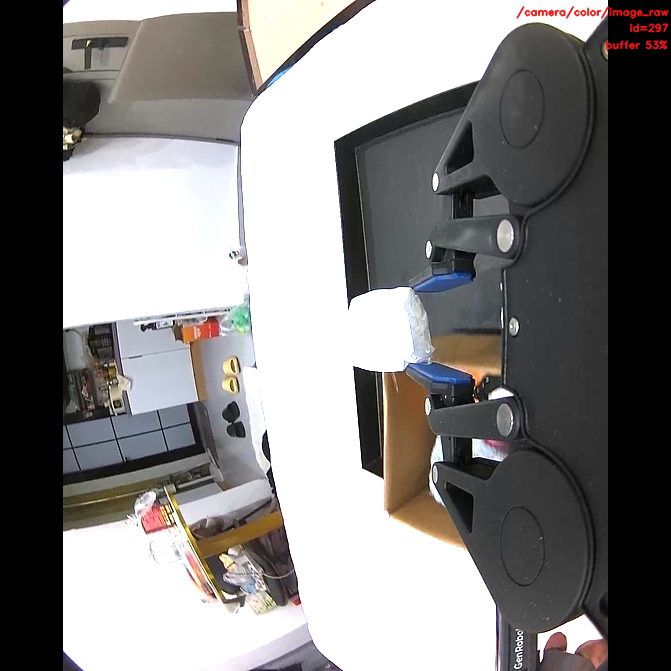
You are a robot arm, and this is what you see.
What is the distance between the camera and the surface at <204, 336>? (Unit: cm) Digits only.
200.0
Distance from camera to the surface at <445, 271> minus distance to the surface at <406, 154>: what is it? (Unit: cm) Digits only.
-20.0
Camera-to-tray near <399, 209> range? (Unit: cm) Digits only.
31.5
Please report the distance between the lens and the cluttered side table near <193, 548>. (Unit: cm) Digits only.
71.9
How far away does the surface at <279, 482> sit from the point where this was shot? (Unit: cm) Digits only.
66.3
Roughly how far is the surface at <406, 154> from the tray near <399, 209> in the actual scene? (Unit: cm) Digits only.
6.2
